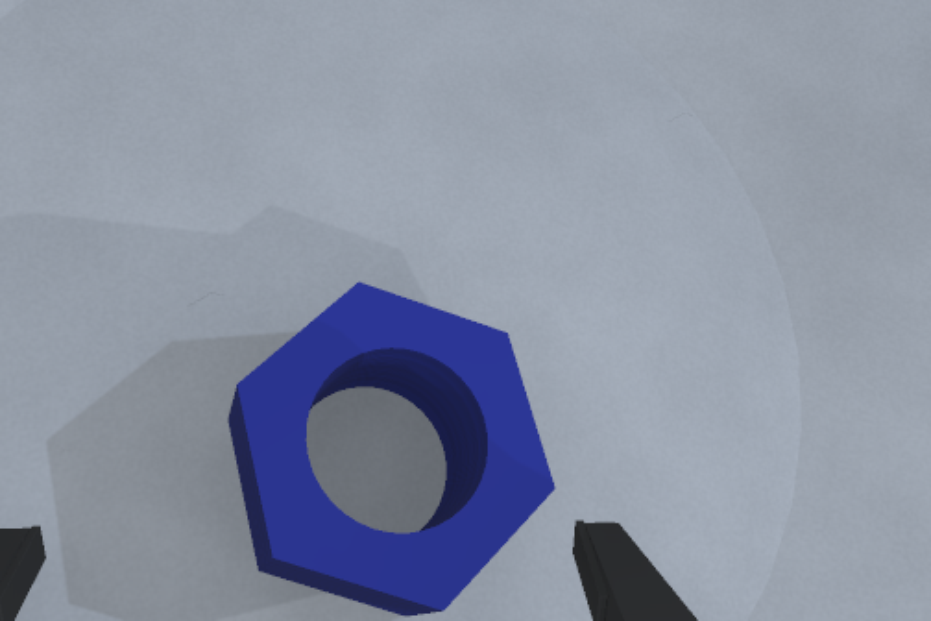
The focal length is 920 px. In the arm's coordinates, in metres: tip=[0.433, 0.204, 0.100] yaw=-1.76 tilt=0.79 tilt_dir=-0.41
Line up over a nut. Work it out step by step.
Nut: pixel (462, 414)
Spot straight below the gripper: (297, 548)
Error right in the image ~ 0.021 m
Error up in the image ~ 0.017 m
Image right, in the arm's axes = (cos(yaw), sin(yaw)) = (cos(-1.76), sin(-1.76)) = (-0.188, -0.982)
Image up, in the arm's axes = (-sin(yaw), cos(yaw)) = (0.982, -0.188)
Move = error right * image right + error up * image up = 0.021 * (-0.188, -0.982) + 0.017 * (0.982, -0.188) = (0.013, -0.024) m
New position = tip + move = (0.433, 0.204) + (0.013, -0.024) = (0.446, 0.180) m
Distance to move = sqrt(0.013**2 + (-0.024)**2) = 0.027 m
Lined up before the move (within 0.02 m)? 0.027 >= 0.02, so no
